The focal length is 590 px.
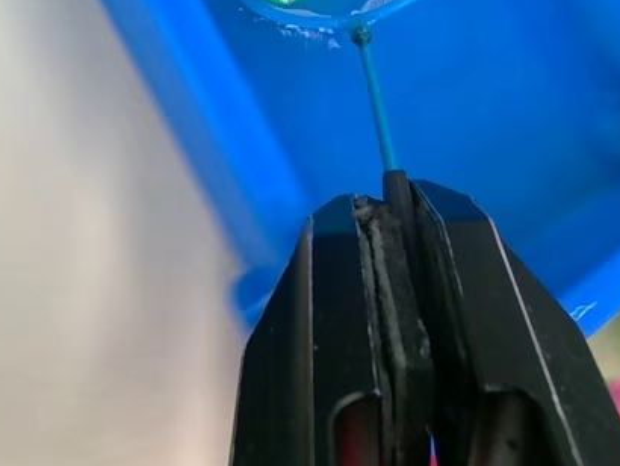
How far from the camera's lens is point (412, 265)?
2.96 inches

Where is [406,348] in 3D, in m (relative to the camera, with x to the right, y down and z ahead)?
(0.010, 0.012, 0.063)

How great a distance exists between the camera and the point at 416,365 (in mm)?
62

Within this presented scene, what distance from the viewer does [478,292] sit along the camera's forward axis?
0.211ft

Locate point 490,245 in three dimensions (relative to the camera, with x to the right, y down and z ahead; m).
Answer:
(0.021, 0.001, 0.070)

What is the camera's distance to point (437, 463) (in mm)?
68

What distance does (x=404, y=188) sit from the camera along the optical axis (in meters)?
0.09

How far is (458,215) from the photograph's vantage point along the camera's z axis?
74 millimetres

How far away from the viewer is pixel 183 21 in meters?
0.12

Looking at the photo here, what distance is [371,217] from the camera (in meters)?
0.08

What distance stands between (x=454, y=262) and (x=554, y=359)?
0.01 meters

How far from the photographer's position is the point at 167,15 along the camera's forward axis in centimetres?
11.7

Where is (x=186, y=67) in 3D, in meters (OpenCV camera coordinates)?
(-0.024, -0.032, 0.115)
